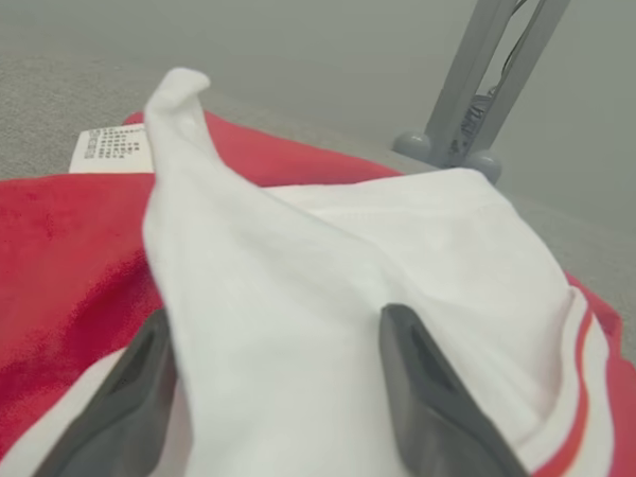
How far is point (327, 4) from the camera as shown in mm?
490

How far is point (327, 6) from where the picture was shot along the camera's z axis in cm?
49.1

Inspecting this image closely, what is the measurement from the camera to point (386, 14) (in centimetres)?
48.7

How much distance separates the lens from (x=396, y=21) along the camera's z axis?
49.0 centimetres
